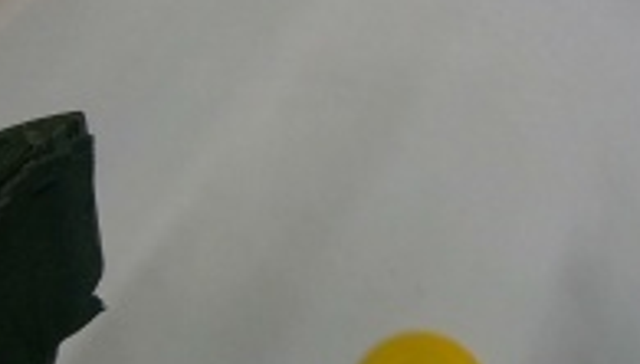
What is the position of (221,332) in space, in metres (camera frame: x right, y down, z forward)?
(-0.022, 0.034, 0.170)

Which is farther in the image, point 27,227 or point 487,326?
point 487,326

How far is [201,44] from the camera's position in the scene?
22.7cm

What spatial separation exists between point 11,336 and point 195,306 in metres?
0.097

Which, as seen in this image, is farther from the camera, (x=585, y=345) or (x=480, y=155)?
(x=480, y=155)

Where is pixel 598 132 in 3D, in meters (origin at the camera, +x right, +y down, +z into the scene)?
(0.077, -0.014, 0.191)

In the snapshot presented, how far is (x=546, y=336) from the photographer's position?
0.160 m

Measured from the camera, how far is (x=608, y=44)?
21.0cm

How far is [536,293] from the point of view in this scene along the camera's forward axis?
0.546 feet

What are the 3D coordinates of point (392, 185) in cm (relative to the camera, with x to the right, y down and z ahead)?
(1.9, 0.1, 18.9)

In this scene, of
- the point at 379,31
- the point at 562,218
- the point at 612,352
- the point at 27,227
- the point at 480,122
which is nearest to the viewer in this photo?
the point at 27,227

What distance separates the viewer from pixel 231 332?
169mm

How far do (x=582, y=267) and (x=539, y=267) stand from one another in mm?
10

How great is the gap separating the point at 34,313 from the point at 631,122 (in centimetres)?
16.4

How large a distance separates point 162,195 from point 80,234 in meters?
0.105

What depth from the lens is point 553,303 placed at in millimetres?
165

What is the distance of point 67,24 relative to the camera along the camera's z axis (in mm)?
239

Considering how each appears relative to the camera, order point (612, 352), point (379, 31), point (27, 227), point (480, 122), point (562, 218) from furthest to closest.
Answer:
point (379, 31)
point (480, 122)
point (562, 218)
point (612, 352)
point (27, 227)

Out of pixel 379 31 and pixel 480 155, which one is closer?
pixel 480 155

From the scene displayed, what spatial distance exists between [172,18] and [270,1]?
0.107 ft

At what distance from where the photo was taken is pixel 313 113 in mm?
206

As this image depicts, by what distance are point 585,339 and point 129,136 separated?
0.133 meters

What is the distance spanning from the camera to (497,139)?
19.3 cm
